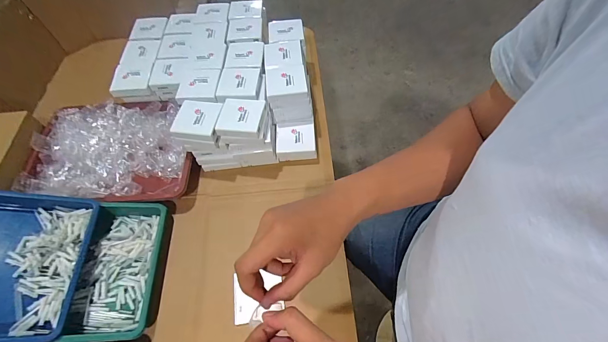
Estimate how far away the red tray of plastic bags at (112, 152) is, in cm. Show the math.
Edges: (16, 179), (188, 179)
Real size ≈ 38.4 cm
Size in pixels = 188 - 16 = 172 px
Focal length ≈ 300 px
Depth = focal length * real size / size in pixels = 300 * 38.4 / 172 = 67.0 cm
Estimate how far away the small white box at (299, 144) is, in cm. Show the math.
Edges: (275, 143), (316, 143)
Real size ≈ 9.0 cm
Size in pixels = 316 - 275 = 41 px
Depth = focal length * real size / size in pixels = 300 * 9.0 / 41 = 65.9 cm
